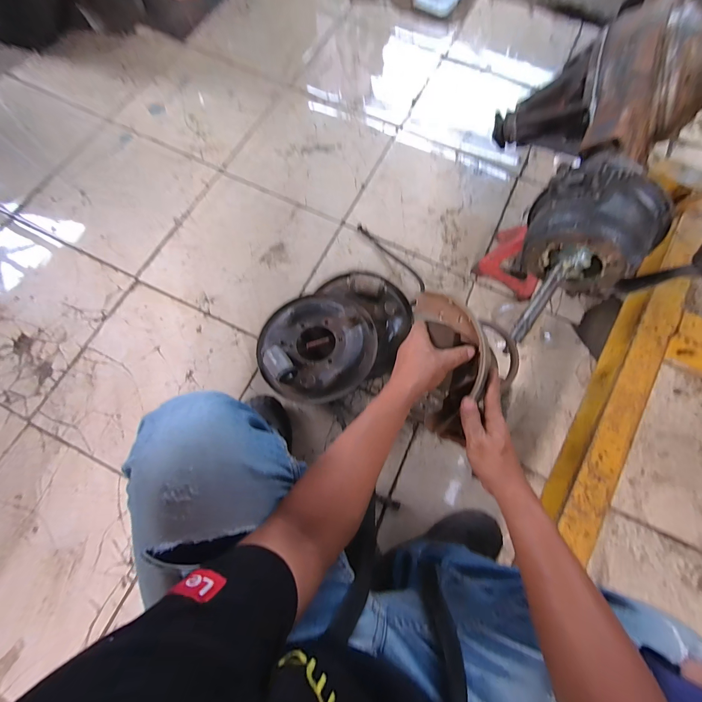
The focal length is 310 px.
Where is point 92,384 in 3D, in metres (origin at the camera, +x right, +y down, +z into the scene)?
(-0.615, 0.080, 0.735)

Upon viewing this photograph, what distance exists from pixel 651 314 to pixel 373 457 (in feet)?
2.33

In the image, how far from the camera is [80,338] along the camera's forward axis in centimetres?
75.7

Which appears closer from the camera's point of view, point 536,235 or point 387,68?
point 536,235

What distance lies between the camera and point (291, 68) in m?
1.04

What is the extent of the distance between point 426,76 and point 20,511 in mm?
1621

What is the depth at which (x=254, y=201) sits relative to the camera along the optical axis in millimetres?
887

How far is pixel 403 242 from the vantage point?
88.1 cm

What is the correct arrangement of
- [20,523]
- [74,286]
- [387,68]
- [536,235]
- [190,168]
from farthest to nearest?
[387,68] → [190,168] → [74,286] → [20,523] → [536,235]

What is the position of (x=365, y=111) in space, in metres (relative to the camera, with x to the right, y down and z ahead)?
(0.048, -0.781, 1.004)

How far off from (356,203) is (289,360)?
0.54 metres

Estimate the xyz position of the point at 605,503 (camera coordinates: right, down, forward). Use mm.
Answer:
(451, 269, 546)

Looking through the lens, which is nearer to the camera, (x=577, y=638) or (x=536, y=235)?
(x=577, y=638)

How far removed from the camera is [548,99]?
68.6 centimetres

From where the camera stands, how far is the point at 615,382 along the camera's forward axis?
0.61m

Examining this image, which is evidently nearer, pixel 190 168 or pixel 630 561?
pixel 630 561

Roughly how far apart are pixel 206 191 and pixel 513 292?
91.9 cm

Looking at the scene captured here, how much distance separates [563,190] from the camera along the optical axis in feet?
1.56

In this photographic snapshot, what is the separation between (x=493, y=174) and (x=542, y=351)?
57.6 centimetres

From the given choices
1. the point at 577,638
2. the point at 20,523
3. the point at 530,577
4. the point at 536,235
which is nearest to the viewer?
the point at 577,638

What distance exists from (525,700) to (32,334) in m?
1.11

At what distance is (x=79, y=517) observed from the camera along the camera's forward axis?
2.077 feet

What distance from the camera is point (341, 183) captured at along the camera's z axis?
92.4 centimetres
